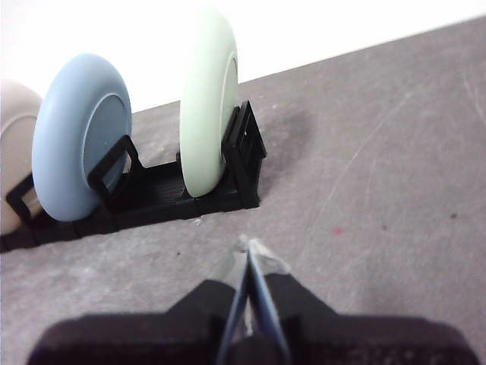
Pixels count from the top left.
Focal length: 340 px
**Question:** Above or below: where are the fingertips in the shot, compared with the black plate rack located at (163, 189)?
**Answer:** below

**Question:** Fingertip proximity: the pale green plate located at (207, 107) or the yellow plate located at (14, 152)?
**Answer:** pale green plate

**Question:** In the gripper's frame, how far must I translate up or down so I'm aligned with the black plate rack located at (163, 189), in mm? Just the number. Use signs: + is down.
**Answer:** +104

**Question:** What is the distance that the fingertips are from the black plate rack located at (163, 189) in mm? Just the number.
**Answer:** 346

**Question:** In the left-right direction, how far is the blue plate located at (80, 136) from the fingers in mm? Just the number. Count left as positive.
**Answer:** +170

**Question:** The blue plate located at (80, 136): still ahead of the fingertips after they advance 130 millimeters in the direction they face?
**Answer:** yes

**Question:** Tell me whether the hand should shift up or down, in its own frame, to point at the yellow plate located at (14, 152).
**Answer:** down

